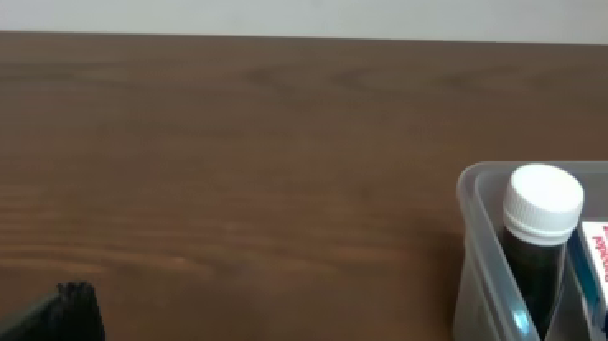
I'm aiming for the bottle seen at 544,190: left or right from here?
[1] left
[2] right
2
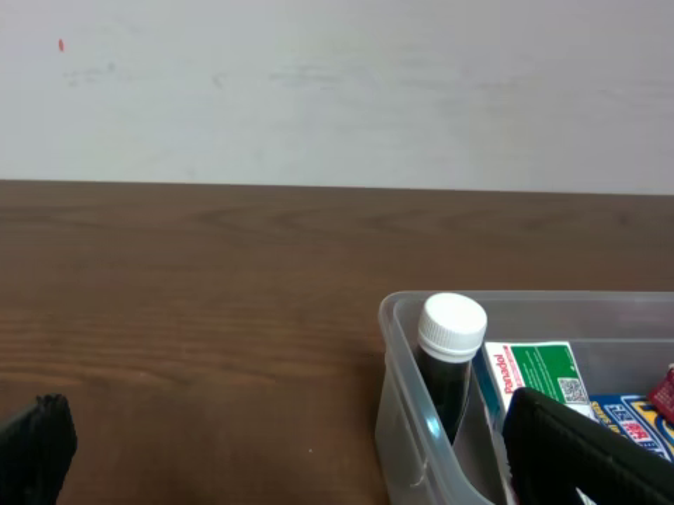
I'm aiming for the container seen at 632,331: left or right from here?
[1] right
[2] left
1
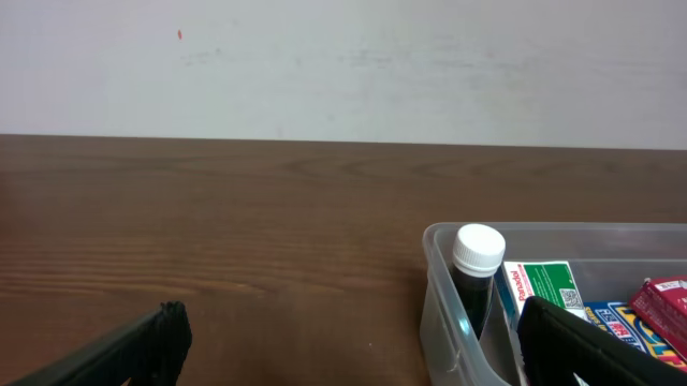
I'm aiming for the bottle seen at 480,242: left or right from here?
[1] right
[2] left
1
